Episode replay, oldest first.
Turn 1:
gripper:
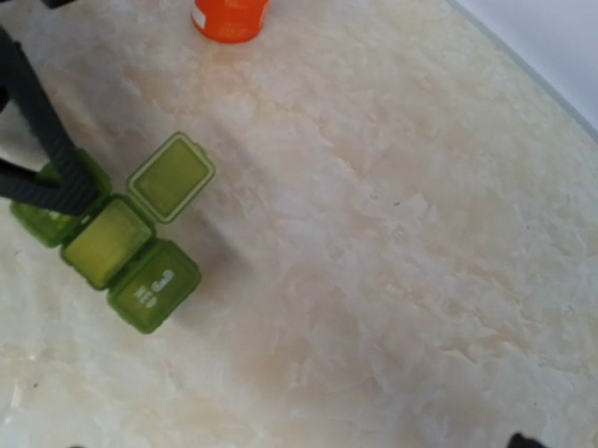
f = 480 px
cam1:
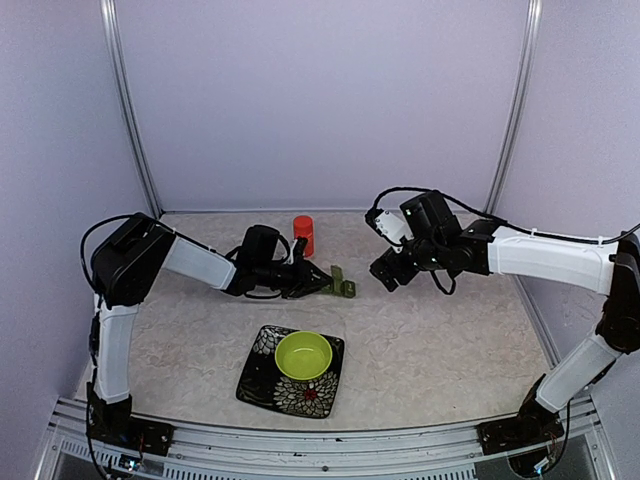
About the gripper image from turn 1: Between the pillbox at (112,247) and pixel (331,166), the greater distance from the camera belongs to pixel (331,166).
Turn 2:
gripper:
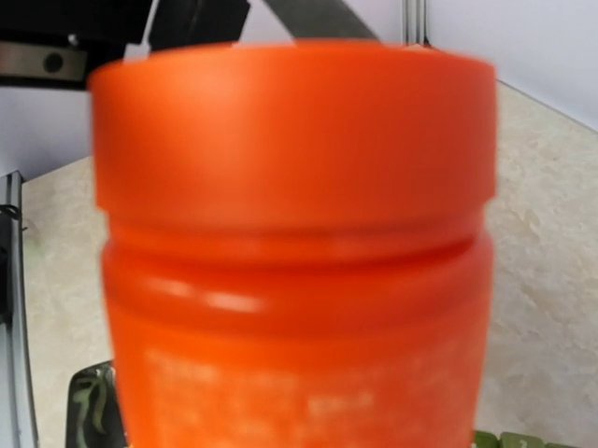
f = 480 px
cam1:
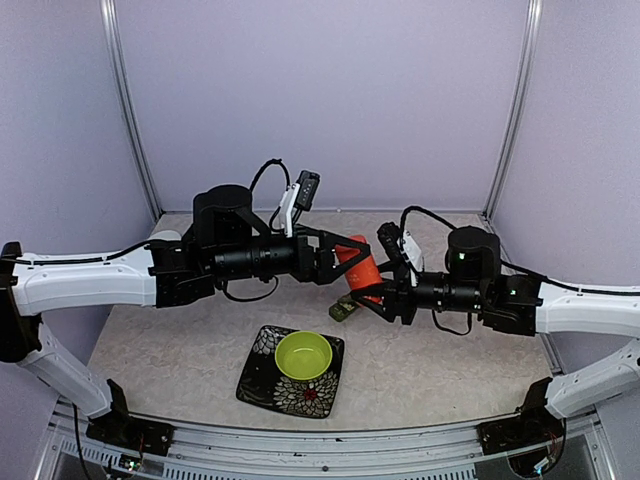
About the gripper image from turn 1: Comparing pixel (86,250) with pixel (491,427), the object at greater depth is pixel (491,427).
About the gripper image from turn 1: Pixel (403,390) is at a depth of 0.27 m.
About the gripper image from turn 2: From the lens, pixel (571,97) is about 0.61 m away.
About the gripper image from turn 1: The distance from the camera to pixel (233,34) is 0.31 m.
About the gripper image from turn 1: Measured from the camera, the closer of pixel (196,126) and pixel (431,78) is pixel (196,126).
